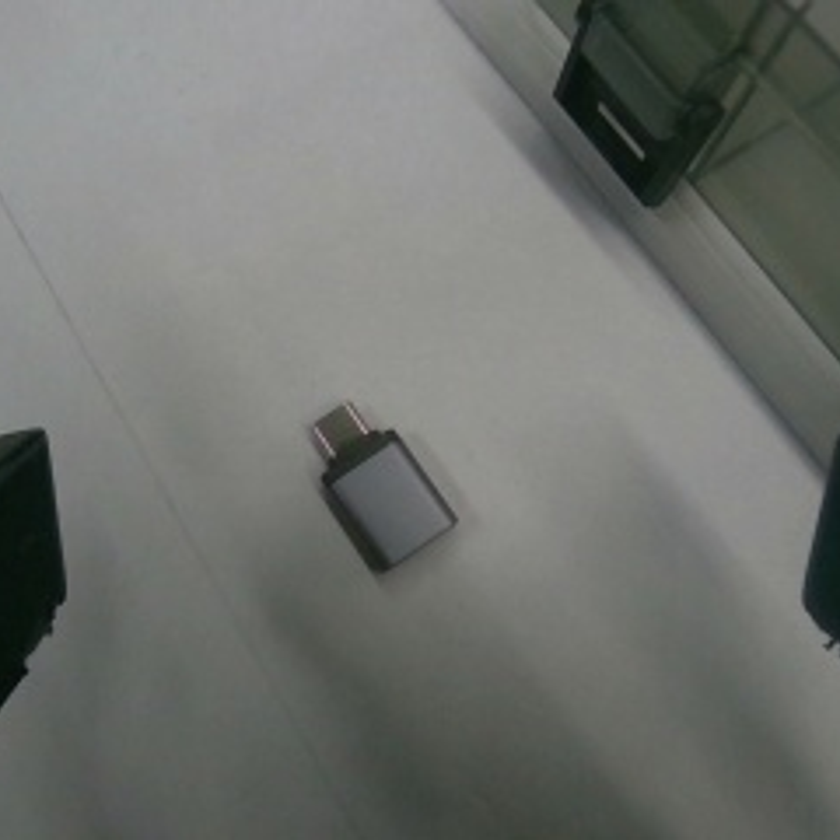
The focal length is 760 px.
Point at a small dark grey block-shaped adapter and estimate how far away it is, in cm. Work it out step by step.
Position in the image: (390, 505)
Edges: (328, 414), (417, 548)
Span in the image = sqrt((417 - 328)**2 + (548 - 414)**2) = 161 px
True span ~ 2.7 cm
Distance = focal length * true span / span in the image = 760 * 2.7 / 161 = 12.7 cm
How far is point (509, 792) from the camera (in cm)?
11.5
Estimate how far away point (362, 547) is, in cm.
12.5
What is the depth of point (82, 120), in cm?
14.7
